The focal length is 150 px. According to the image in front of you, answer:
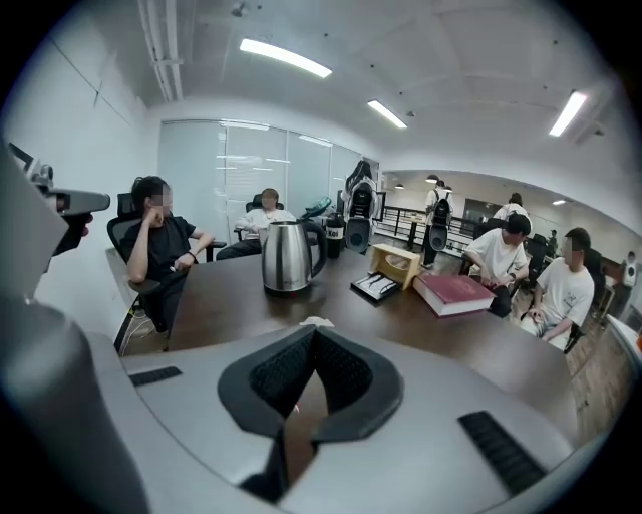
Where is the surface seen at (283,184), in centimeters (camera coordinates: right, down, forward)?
(-67.5, -134.1, 275.7)

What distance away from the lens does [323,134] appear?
112.17 inches

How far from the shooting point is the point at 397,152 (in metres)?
3.701

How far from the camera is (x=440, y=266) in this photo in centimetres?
261.0

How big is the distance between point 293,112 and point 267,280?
3441 millimetres

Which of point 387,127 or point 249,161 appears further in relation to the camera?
point 387,127

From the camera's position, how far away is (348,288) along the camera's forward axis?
1.588ft

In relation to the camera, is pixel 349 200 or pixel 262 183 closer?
pixel 349 200

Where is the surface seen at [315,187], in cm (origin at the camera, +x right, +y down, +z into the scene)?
(-6.0, -145.5, 318.2)

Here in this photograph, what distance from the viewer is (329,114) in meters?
2.741

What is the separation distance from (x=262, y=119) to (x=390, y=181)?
4.459 m

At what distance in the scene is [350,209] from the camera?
187.7 cm

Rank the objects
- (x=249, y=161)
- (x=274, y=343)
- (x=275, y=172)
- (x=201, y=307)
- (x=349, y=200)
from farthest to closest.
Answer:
(x=275, y=172)
(x=249, y=161)
(x=349, y=200)
(x=201, y=307)
(x=274, y=343)

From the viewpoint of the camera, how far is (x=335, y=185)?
347.3cm

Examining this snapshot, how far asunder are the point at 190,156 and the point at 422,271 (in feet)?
14.006

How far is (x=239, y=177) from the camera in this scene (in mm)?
2255

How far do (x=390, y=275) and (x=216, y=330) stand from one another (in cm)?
58.9

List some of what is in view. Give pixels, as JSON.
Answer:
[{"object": "tea bag", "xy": [316, 323]}]
